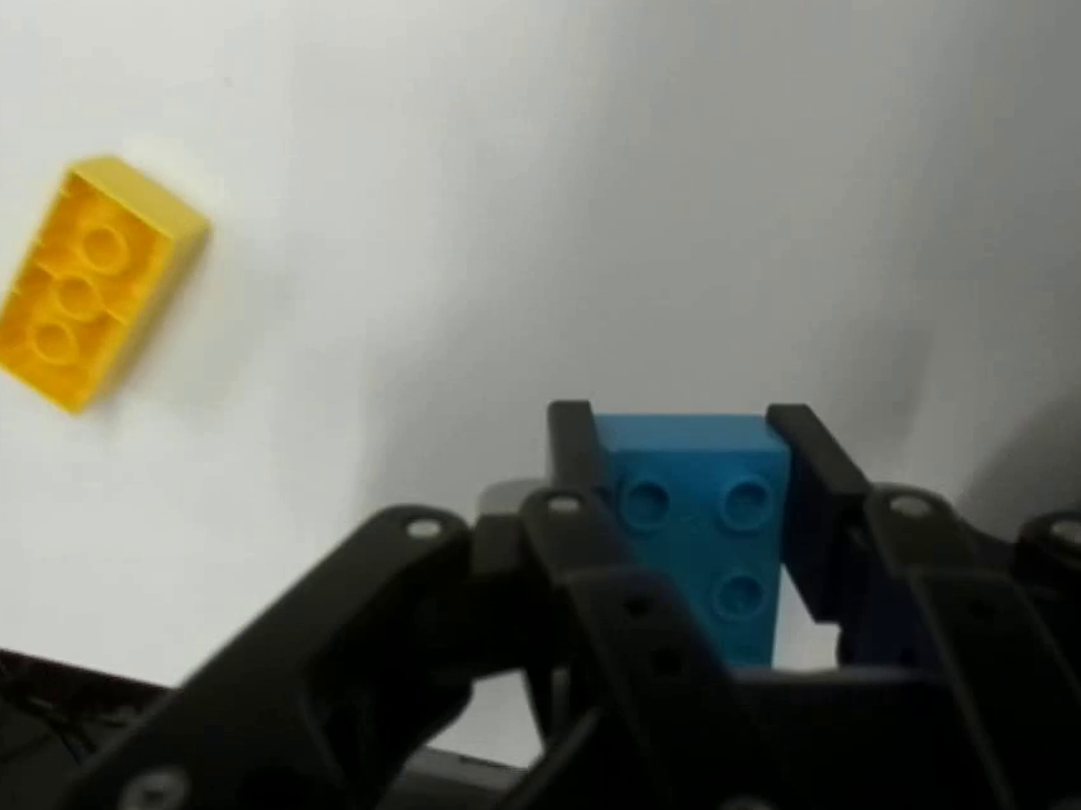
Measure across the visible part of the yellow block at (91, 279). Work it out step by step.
Physical size ~ 6.6 cm
Opposite edges: (27, 385), (153, 179)
Size in pixels = sqrt((153 - 27)**2 + (385 - 179)**2) = 241 px
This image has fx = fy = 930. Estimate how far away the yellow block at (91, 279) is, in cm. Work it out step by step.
Distance from the camera = focal length * physical size / size in pixels = 930 * 6.6 / 241 = 25.5 cm
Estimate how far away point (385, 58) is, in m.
0.227
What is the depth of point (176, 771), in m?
0.080
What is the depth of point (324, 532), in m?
0.287
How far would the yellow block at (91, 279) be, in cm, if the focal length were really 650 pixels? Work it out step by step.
Distance from the camera = focal length * physical size / size in pixels = 650 * 6.6 / 241 = 17.8 cm
